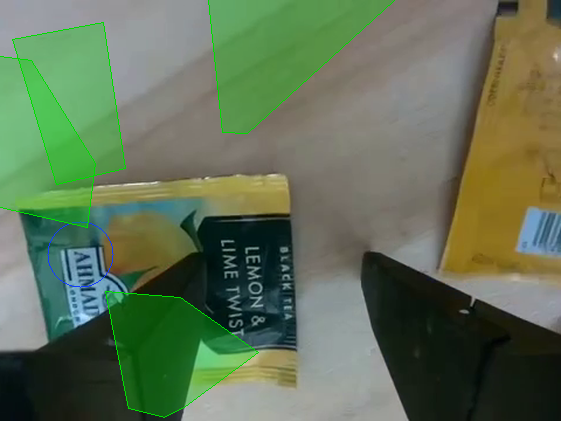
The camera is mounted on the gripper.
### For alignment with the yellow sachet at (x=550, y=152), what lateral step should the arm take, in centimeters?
6.3 cm right

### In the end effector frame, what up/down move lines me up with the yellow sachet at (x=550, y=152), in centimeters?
3.6 cm up

